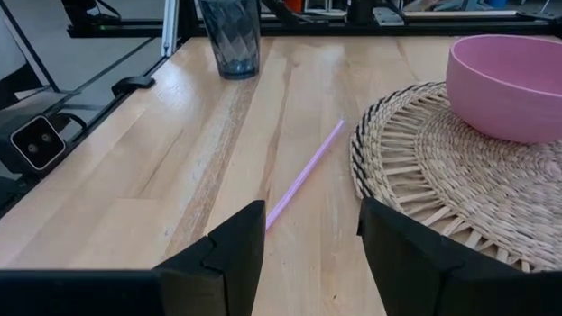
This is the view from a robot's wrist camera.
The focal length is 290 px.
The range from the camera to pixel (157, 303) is 3.6 centimetres.
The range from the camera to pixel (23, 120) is 28.2 centimetres.
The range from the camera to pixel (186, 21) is 60.5 centimetres.
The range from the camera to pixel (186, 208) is 25.6 centimetres.
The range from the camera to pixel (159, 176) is 29.0 centimetres.
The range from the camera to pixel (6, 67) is 203.9 centimetres.
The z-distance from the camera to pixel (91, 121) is 37.5 centimetres.
